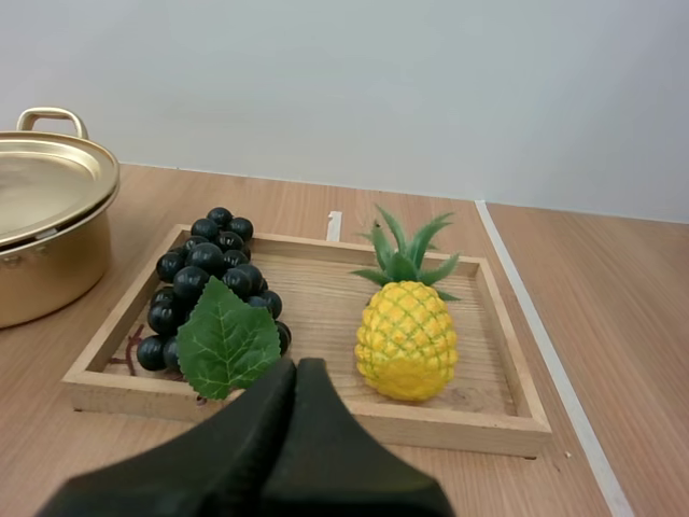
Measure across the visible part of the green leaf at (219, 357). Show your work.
Real size ~ 5.0 cm
Edge pixels: (197, 392), (251, 307)
Apparent size = sqrt((251 - 197)**2 + (392 - 307)**2) = 101 px
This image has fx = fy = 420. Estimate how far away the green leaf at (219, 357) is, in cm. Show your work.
Distance from the camera = focal length * real size / apparent size = 420 * 5.0 / 101 = 20.8 cm
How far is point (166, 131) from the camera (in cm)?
45.4
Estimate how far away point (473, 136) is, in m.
0.444
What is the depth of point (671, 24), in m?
0.377
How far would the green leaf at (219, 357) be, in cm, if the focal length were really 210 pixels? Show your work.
Distance from the camera = focal length * real size / apparent size = 210 * 5.0 / 101 = 10.4 cm
